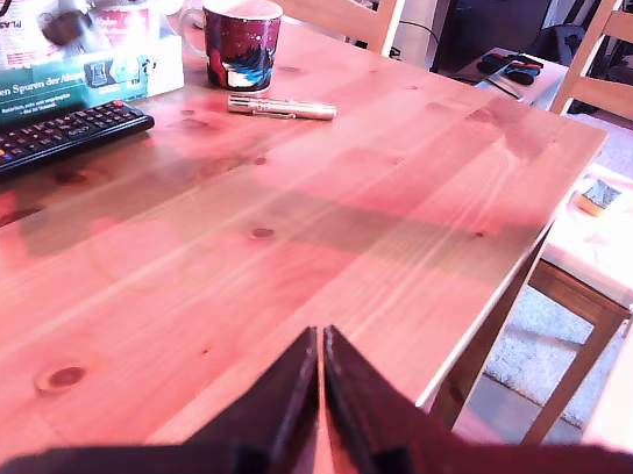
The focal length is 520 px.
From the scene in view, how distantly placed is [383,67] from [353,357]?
64.8cm

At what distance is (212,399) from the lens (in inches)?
10.34

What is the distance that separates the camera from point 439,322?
32.7 cm

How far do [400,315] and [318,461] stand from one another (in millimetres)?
112

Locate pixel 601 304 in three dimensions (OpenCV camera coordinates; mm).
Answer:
(404, 97, 761)

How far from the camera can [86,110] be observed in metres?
0.444

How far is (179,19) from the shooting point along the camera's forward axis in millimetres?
721

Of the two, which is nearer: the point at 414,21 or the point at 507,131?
the point at 507,131

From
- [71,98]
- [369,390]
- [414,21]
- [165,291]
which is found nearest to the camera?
[369,390]

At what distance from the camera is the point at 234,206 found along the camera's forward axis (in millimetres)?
399

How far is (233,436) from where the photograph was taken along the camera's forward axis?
0.269 feet

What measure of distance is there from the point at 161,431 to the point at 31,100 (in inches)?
13.05

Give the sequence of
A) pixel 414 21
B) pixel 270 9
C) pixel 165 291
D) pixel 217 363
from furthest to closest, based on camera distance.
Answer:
1. pixel 414 21
2. pixel 270 9
3. pixel 165 291
4. pixel 217 363

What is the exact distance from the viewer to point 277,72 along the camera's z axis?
2.093 feet

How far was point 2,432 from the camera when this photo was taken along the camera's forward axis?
23.5 centimetres

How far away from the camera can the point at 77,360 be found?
271 mm

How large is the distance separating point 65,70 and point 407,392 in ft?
1.276

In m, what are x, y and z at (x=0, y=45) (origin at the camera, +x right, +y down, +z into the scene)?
(-0.247, -0.150, 0.409)

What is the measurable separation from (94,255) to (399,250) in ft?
0.678

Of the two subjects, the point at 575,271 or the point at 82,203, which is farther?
the point at 575,271

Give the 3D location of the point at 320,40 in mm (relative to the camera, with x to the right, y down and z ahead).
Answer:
(6, -288, 766)

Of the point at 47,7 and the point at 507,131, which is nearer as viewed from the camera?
the point at 47,7

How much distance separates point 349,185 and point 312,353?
338mm
